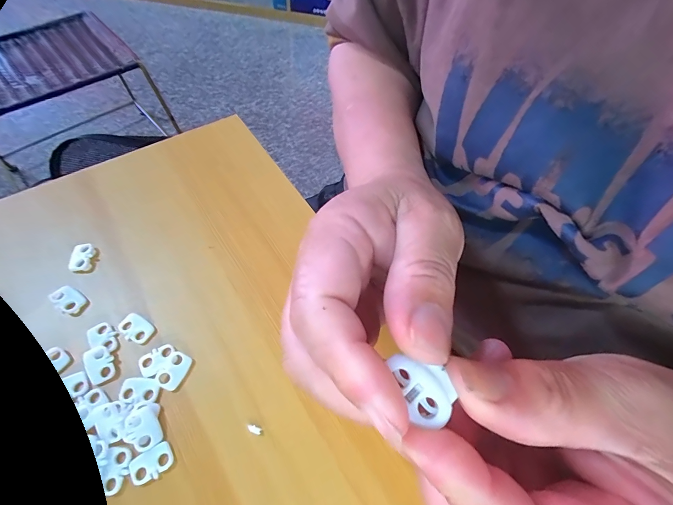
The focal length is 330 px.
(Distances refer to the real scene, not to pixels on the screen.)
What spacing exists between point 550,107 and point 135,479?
247 millimetres

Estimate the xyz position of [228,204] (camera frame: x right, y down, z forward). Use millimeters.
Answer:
(-79, -35, 244)

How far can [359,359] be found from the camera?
0.087 metres

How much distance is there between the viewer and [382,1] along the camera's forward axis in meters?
0.224

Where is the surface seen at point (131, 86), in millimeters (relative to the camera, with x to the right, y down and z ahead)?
(-721, -584, 1171)

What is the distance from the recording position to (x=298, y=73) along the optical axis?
123.3cm

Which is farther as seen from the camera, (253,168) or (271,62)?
(271,62)

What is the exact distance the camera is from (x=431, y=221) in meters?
0.122

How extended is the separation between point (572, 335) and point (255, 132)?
3.465ft

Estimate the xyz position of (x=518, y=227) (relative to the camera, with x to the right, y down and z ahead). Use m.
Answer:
(0.097, -0.013, 0.178)

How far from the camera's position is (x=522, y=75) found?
14.5cm

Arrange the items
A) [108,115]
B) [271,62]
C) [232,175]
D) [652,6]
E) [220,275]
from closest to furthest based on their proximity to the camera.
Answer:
[652,6]
[220,275]
[232,175]
[108,115]
[271,62]

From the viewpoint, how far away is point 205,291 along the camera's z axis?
205 mm

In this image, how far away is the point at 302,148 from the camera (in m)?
1.027

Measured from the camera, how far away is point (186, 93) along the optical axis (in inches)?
45.70

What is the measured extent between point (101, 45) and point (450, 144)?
0.853 metres

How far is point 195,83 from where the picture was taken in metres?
1.190

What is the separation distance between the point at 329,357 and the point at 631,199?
0.149 metres

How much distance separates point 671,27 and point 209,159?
26.2cm

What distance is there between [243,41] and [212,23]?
0.244 metres

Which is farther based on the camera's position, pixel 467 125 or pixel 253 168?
pixel 253 168

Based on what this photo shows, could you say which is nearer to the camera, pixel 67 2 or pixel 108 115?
pixel 108 115

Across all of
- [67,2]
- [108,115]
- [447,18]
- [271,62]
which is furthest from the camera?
[67,2]
